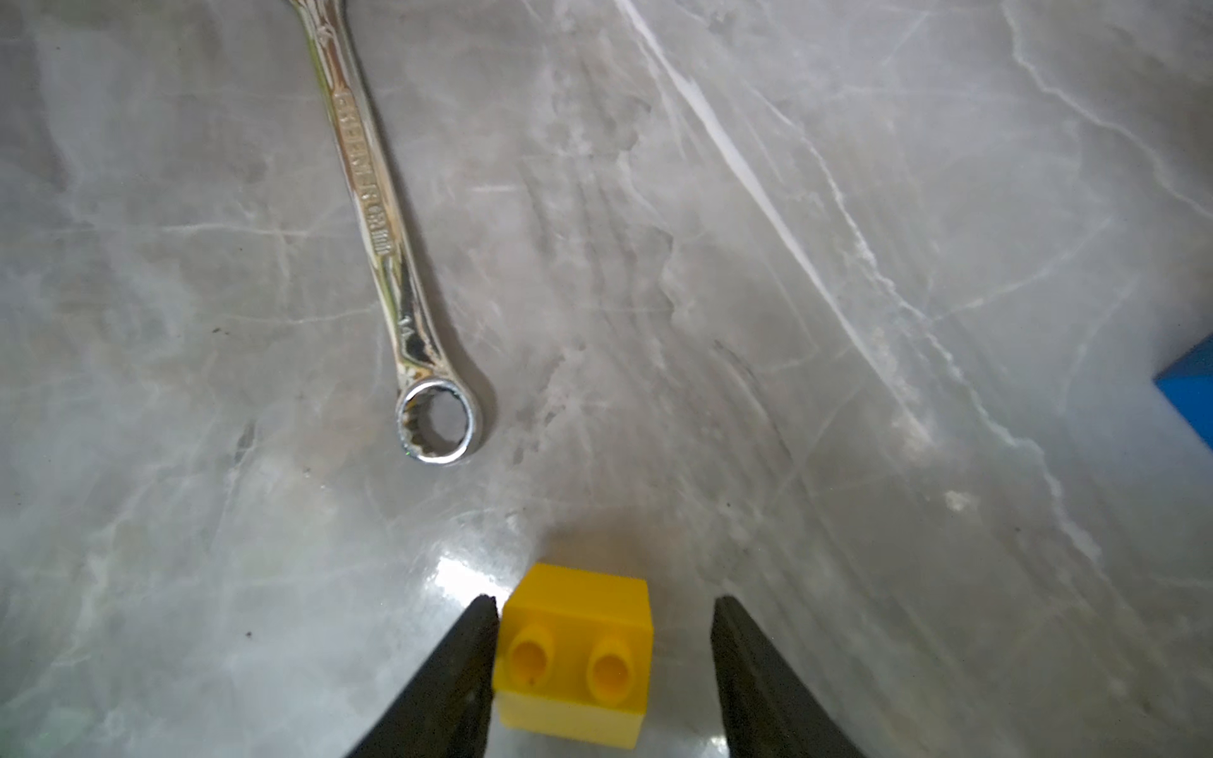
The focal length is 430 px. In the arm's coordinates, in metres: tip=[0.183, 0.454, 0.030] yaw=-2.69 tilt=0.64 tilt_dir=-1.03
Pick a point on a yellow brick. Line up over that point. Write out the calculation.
Yellow brick: at (575, 640)
Going straight down, the gripper lands at: (607, 621)
Offset right in the picture ≈ -0.006 m
Offset up in the picture ≈ -0.001 m
Picture right, in the arm's axes = (cos(yaw), sin(yaw)) = (cos(-2.69), sin(-2.69)) = (-0.900, -0.436)
Picture up, in the arm's axes = (-sin(yaw), cos(yaw)) = (0.436, -0.900)
Move = offset right × picture right + offset up × picture up = -0.006 × (-0.900, -0.436) + (-0.001) × (0.436, -0.900) = (0.005, 0.004) m
Goal = tip + move = (0.183, 0.454) + (0.005, 0.004) = (0.188, 0.458) m
Distance to move = √(0.005² + 0.004²) = 0.006 m
Lined up before moving (within 0.02 m)? 0.006 < 0.02, so yes
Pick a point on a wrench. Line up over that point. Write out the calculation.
Wrench: at (427, 377)
Going straight down, the gripper lands at: (607, 621)
Offset right in the picture ≈ -0.050 m
Offset up in the picture ≈ 0.053 m
Picture right, in the arm's axes = (cos(yaw), sin(yaw)) = (cos(-2.69), sin(-2.69)) = (-0.900, -0.436)
Picture up, in the arm's axes = (-sin(yaw), cos(yaw)) = (0.436, -0.900)
Move = offset right × picture right + offset up × picture up = -0.050 × (-0.900, -0.436) + 0.053 × (0.436, -0.900) = (0.068, -0.026) m
Goal = tip + move = (0.183, 0.454) + (0.068, -0.026) = (0.251, 0.428) m
Distance to move = √(0.068² + (-0.026)²) = 0.073 m
Lined up before moving (within 0.02 m)? 0.073 ≥ 0.02, so no
